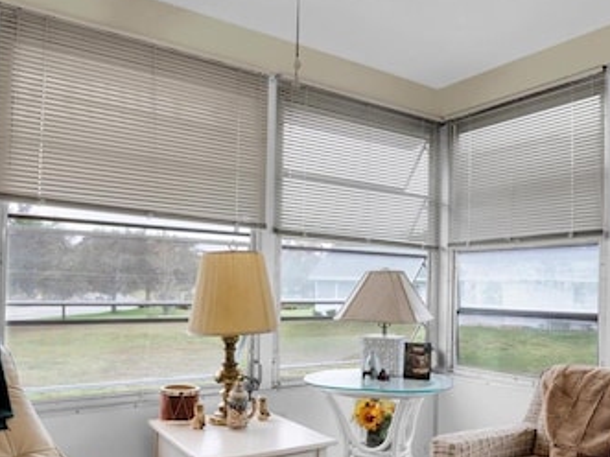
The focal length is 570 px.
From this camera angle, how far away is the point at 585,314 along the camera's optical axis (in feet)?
10.7

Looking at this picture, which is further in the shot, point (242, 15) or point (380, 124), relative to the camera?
point (380, 124)

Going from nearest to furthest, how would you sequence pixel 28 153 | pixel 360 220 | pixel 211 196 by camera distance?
pixel 28 153
pixel 211 196
pixel 360 220

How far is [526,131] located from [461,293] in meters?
1.14

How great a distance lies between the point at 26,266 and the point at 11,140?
1.85 ft

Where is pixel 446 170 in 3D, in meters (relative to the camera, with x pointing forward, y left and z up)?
(4.10, -1.01, 0.40)

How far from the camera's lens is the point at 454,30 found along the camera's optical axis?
3.28 m

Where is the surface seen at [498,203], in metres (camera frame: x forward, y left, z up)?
(3.72, -1.26, 0.15)

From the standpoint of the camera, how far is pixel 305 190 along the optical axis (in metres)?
3.48

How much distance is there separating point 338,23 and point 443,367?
2333 mm

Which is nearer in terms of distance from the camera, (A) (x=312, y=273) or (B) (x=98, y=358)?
(B) (x=98, y=358)

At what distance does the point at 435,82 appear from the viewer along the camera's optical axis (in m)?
4.05

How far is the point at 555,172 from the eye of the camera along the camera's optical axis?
343cm

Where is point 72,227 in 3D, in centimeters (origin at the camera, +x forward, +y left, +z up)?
(274, 111, 0)

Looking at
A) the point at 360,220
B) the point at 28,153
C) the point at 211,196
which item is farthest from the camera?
the point at 360,220

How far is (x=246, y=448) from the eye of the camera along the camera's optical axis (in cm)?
217

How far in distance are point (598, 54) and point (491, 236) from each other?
1198 millimetres

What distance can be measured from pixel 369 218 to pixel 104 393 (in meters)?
1.96

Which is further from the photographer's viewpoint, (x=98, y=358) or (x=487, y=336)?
(x=487, y=336)

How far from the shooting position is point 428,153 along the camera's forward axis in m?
4.10

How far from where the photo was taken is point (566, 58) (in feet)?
11.2

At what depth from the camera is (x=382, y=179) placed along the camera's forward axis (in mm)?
3863

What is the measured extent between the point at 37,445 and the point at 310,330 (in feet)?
5.79
